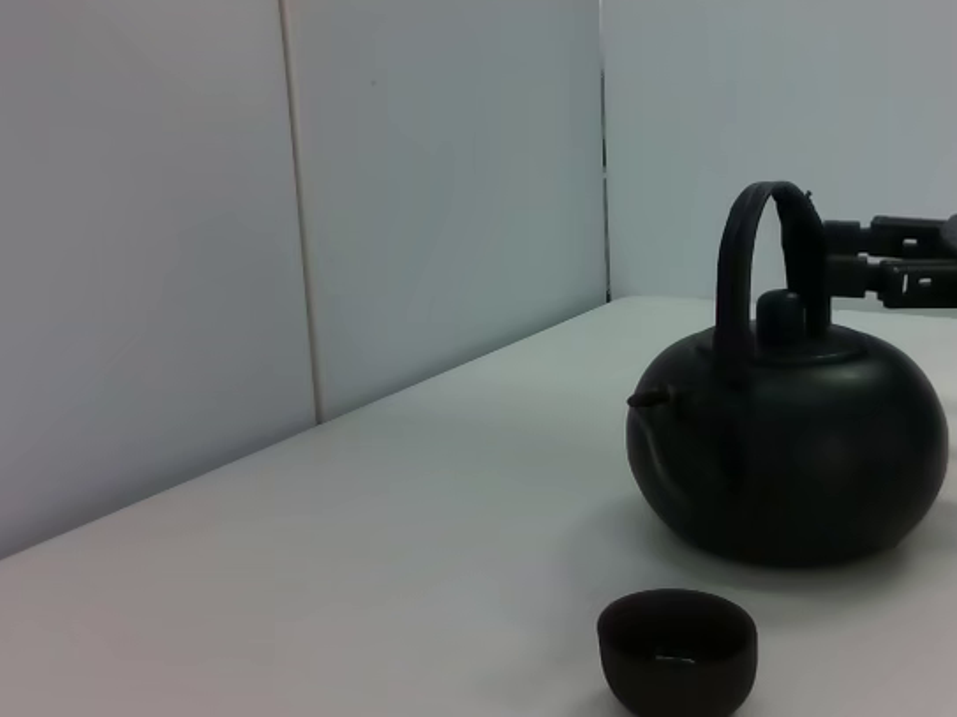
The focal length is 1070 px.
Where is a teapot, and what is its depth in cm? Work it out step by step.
Location: (788, 434)
Edges: (639, 486), (869, 335)
Apparent span = sqrt((869 - 639)^2 + (486 - 335)^2) = 275 px
Real span: about 11.8 cm
Depth = focal length * real span / apparent span = 1070 * 11.8 / 275 = 45.9 cm
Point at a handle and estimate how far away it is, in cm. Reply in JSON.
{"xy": [804, 233], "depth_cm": 48.4}
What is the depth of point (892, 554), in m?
0.46
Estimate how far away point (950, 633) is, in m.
0.39
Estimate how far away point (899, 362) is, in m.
0.45
